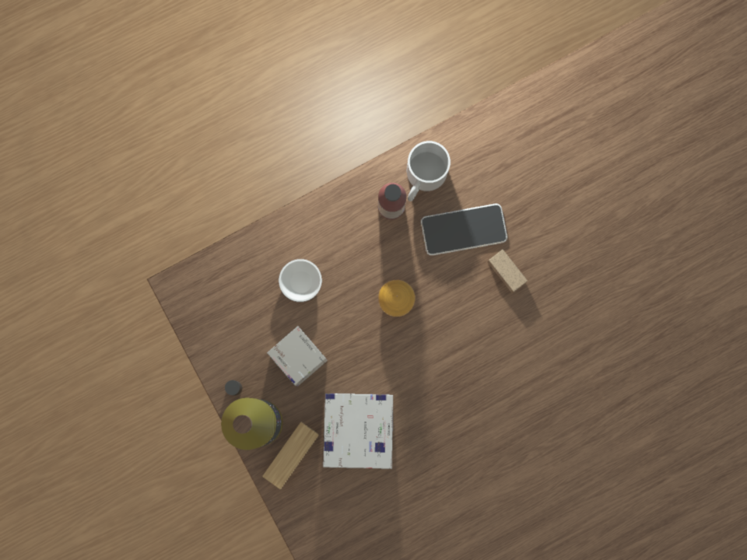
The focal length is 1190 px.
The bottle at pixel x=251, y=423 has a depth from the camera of 6.4 feet.
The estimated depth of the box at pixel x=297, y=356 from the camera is 7.2 feet.
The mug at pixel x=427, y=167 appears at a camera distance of 7.6 feet.
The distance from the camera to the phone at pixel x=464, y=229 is 7.5 feet.
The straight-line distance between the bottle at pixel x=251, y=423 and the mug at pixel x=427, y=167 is 2.1 feet.
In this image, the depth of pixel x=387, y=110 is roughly 9.6 feet.
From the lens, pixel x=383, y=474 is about 7.3 feet away.
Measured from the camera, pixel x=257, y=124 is 9.6 feet away.
